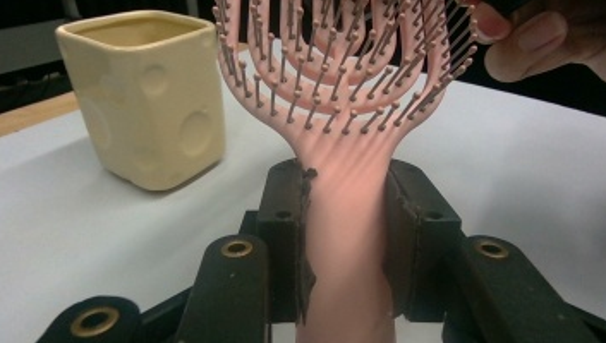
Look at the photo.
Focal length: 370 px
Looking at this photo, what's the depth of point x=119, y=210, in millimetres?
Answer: around 265 millimetres
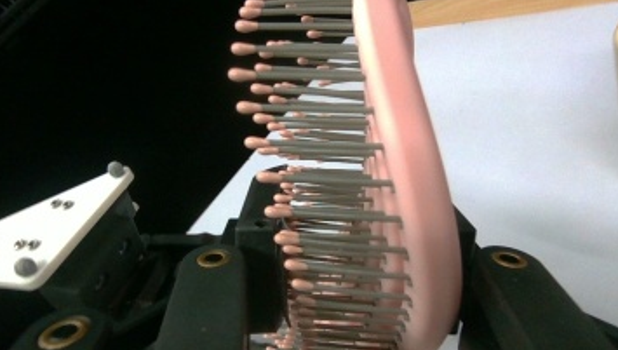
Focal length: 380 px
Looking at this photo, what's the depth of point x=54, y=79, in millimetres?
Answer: around 870 millimetres
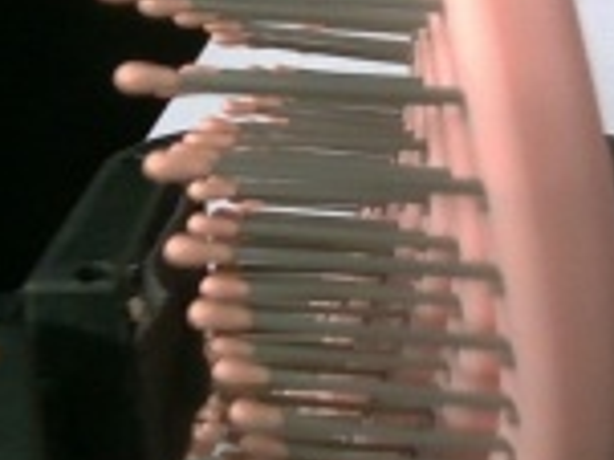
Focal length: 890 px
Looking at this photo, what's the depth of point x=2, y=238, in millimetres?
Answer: around 1101 millimetres
